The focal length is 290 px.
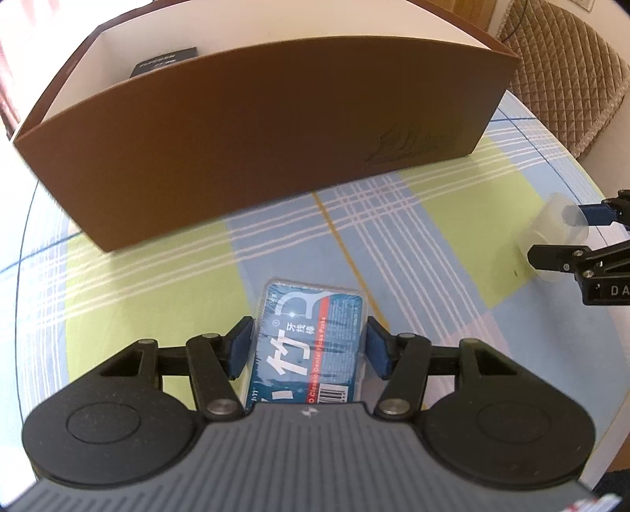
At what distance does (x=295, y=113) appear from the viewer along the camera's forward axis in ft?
0.484

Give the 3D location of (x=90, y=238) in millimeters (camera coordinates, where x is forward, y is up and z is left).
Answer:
(163, 13, 152)

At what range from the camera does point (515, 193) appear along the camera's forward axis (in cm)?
23.6

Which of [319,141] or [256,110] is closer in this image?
[256,110]

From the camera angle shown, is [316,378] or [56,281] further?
[56,281]

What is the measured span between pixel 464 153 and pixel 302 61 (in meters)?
0.193

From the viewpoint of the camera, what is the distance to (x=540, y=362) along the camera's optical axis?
0.159 m

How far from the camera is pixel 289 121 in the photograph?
0.151 m

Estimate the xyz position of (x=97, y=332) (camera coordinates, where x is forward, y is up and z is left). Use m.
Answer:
(0.161, -0.053, 0.147)

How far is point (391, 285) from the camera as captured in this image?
188 millimetres

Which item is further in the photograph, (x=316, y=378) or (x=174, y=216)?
(x=174, y=216)

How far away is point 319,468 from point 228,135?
152 mm

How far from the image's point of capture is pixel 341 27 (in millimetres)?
305

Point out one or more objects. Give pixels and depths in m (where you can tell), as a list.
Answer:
- blue dental floss pick box [311, 347]: 0.116 m
- brown cardboard box [276, 130]: 0.154 m
- black packet [165, 63]

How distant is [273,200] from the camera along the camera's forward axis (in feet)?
0.693

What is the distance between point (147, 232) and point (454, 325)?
0.724 ft

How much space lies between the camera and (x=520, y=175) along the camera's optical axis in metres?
0.248

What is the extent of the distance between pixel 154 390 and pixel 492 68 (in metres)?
0.255
